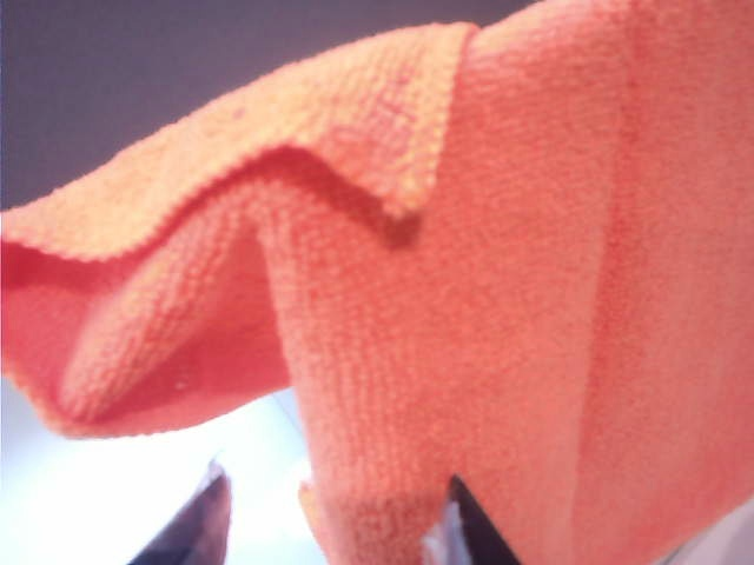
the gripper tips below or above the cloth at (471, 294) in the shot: below
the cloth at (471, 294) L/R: right
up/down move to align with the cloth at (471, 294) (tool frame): 3 cm up
